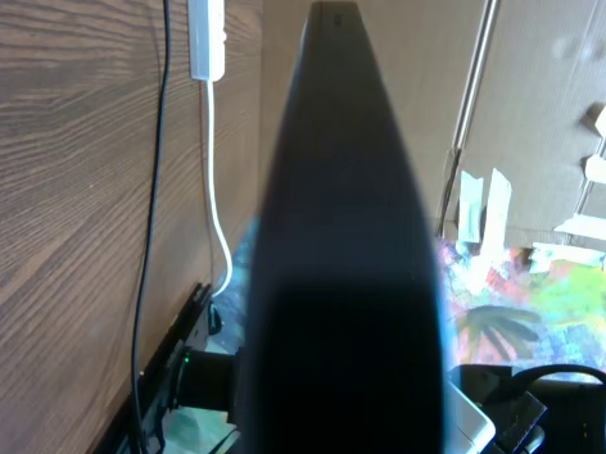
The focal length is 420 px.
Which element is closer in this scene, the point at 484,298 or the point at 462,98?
the point at 462,98

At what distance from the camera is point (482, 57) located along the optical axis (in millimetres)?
812

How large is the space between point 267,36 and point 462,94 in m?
0.416

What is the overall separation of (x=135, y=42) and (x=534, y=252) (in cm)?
97.9

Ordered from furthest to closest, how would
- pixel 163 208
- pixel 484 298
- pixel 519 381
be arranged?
pixel 484 298 → pixel 163 208 → pixel 519 381

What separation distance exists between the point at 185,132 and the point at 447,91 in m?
0.586

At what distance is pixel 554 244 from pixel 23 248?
1.063 m

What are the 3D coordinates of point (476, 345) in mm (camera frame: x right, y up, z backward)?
(488, -333, -1132)

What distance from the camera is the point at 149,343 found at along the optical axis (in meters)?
0.463

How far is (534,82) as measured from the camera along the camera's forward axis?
822 mm

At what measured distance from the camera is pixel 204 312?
1.898 ft

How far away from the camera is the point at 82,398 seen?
1.136ft

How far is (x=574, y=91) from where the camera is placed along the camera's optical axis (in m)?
0.822

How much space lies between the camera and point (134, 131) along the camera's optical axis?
37.9 cm

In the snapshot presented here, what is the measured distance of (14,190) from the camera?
251mm

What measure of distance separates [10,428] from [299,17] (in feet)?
2.593

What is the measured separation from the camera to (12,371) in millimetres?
266

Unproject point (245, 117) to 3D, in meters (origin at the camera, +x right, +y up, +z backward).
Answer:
(-0.102, 0.199, -0.767)

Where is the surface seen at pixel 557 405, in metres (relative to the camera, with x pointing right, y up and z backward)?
(0.146, -0.103, -0.227)

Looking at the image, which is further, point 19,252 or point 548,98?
point 548,98

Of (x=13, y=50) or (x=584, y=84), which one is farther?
(x=584, y=84)

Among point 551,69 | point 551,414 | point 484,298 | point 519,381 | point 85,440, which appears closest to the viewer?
point 551,414

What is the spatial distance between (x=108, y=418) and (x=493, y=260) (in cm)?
90.7
